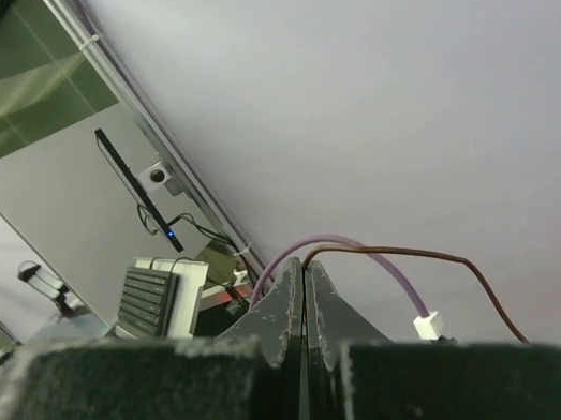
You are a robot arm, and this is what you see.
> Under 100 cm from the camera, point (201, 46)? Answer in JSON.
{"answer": true}
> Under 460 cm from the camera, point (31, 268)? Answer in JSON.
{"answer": true}
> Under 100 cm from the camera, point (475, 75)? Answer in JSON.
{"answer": true}
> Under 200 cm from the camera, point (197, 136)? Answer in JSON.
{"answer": true}
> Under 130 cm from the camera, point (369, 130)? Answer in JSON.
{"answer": true}
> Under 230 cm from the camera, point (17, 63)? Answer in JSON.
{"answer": false}
